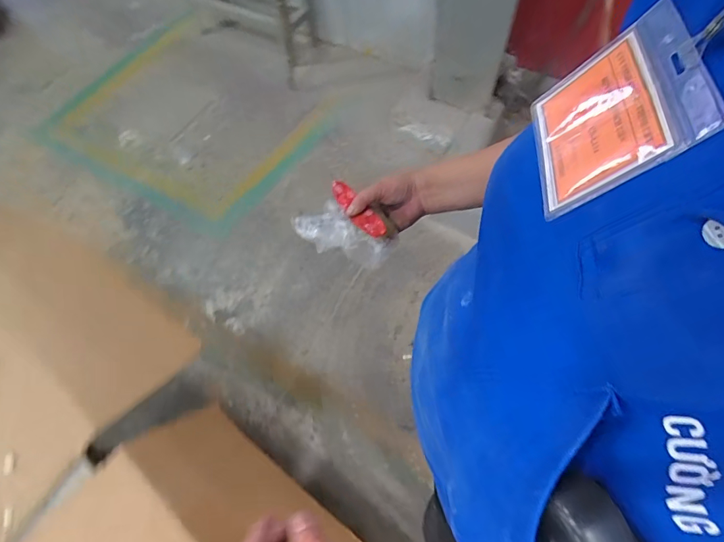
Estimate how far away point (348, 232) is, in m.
0.525
